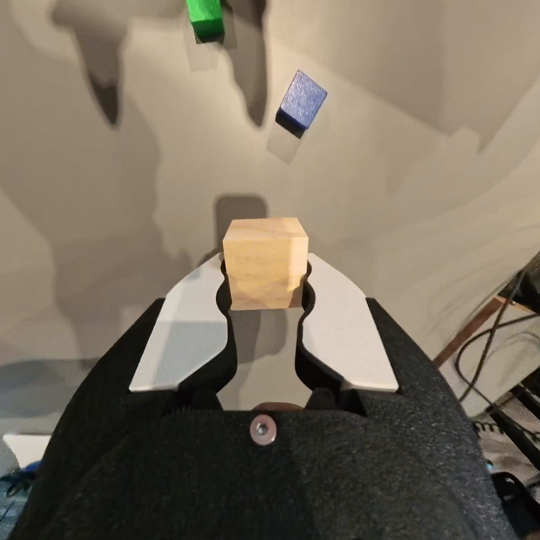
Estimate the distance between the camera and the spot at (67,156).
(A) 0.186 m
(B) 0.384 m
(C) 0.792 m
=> A
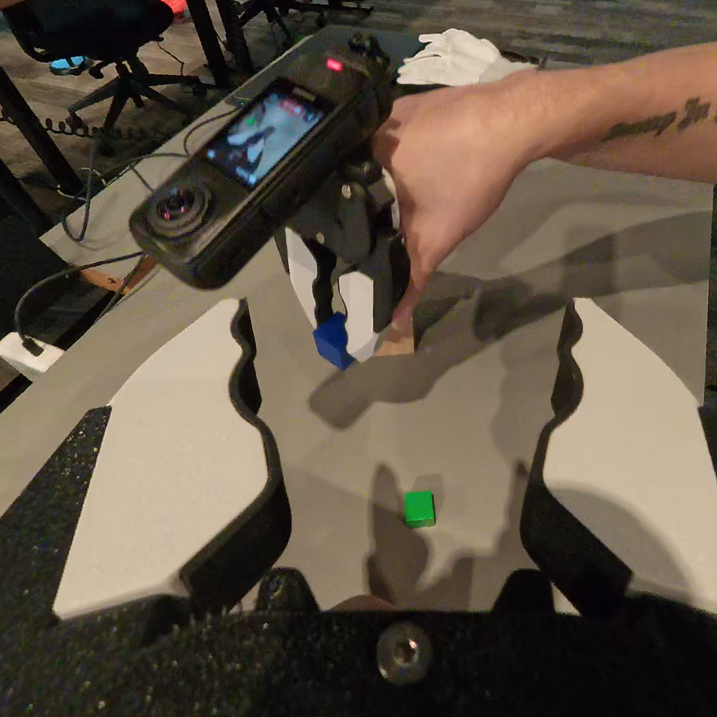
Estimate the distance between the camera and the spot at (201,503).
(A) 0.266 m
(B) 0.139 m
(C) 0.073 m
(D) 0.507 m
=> C
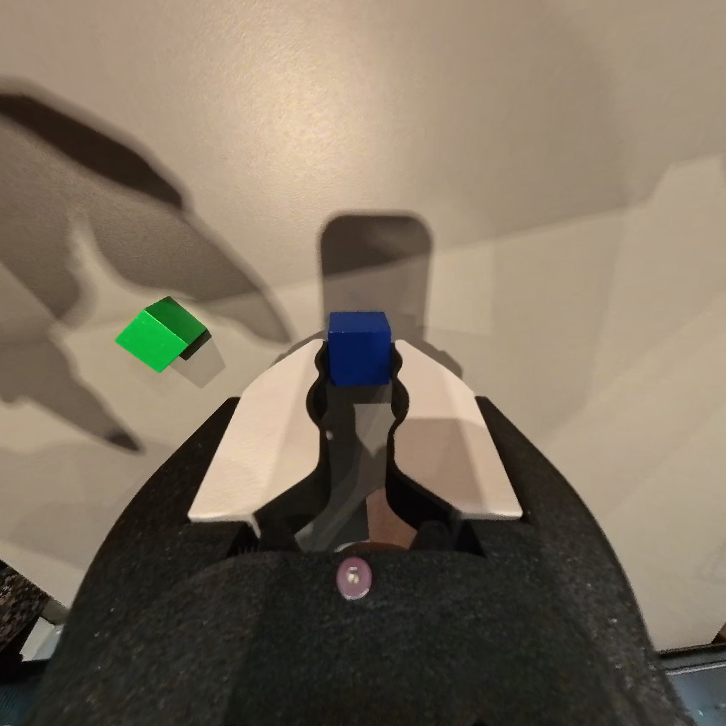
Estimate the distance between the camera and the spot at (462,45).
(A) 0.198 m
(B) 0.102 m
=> B
